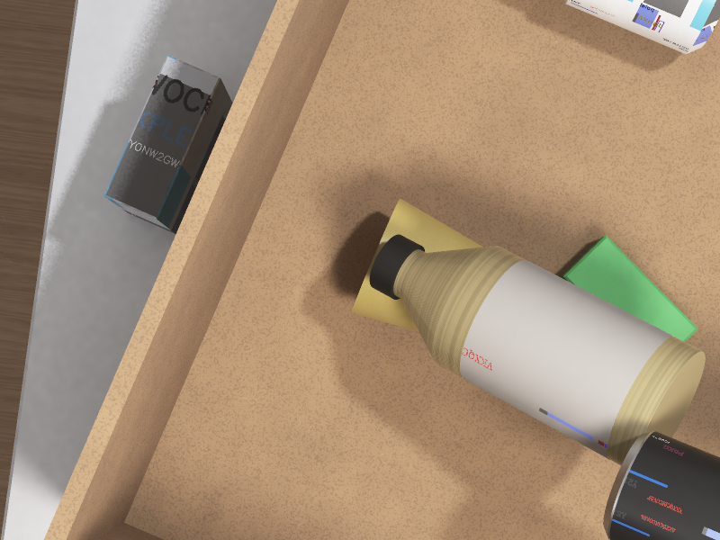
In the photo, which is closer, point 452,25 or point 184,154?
point 184,154

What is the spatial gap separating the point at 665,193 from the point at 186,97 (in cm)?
27.0

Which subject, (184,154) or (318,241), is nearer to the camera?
(184,154)

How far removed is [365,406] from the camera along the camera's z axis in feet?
3.26

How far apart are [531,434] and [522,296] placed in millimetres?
150

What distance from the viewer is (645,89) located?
3.291 ft

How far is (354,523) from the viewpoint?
0.99 metres

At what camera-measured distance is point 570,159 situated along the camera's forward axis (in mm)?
1001

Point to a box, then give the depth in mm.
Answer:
(170, 145), 910 mm

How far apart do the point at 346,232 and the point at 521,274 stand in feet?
0.50

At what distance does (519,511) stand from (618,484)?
189 mm

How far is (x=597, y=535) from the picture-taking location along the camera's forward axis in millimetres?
989

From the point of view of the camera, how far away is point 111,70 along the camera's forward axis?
3.306 feet

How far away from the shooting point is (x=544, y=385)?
854mm

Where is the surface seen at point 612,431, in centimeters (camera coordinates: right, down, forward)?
(11.5, 7.4, 84.2)

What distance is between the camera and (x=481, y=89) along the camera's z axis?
3.292 feet

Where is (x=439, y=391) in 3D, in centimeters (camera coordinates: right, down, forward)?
(4.3, 6.6, 99.4)

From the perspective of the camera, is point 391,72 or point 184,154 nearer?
point 184,154
